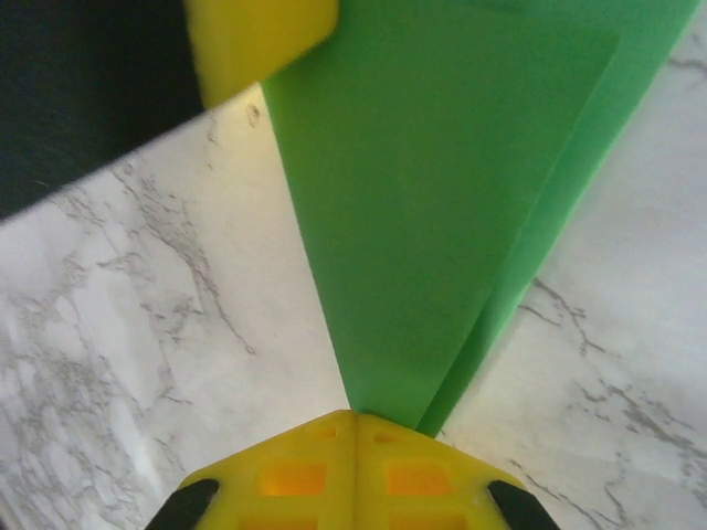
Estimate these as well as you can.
From the viewpoint of this photo, the surface at x=384, y=267 is 8.8 centimetres away.
By my estimate, the surface at x=533, y=337 is 7.6 centimetres from the camera.
The Euclidean distance from the surface at x=159, y=292 to the surface at x=384, y=267 measures 8.4 centimetres.
The offset in depth of the surface at x=251, y=304 relative to the surface at x=432, y=256 is 3.2 centimetres.
